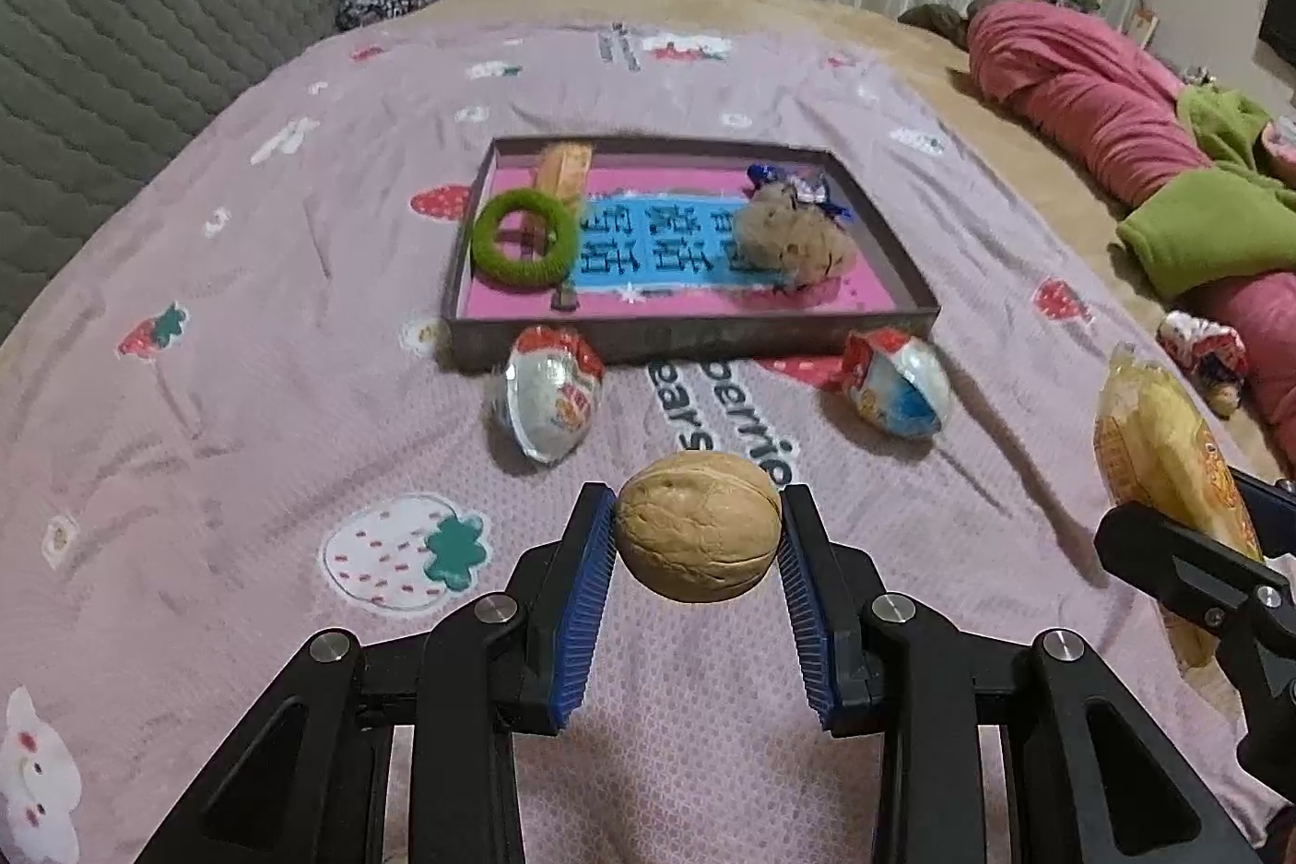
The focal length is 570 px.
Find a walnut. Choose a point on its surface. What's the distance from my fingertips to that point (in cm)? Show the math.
Where the fingertips would meet: pixel (700, 501), depth ~ 13.1 cm
Walnut: pixel (699, 528), depth ~ 10.1 cm
Ahead = object depth - fingertip depth = 10.1 - 13.1 = -3.0 cm
Right of the fingertips ~ 0.0 cm
Down from the fingertips ~ -0.3 cm
Total distance = sqrt(ahead**2 + right**2 + down**2) = sqrt((-3.0)**2 + 0.0**2 + (-0.3)**2) = 3.0 cm
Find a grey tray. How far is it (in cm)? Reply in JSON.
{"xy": [692, 339], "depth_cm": 32.3}
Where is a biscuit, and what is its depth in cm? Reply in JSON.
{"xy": [563, 169], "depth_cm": 41.0}
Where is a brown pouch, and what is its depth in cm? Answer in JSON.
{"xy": [798, 247], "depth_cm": 35.1}
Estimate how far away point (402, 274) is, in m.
0.343
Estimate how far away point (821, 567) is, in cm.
9.2
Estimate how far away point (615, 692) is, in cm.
18.6
